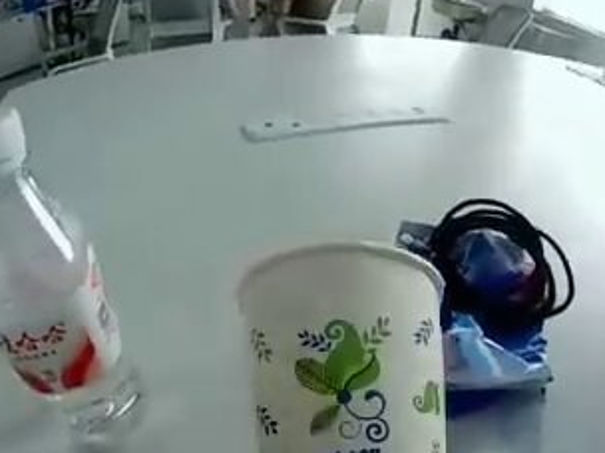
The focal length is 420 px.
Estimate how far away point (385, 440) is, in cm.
9.4
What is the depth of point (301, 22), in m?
2.049
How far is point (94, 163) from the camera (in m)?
0.393
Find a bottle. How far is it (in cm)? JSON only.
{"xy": [32, 275], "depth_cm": 11.1}
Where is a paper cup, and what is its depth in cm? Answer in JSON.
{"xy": [341, 314], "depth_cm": 10.6}
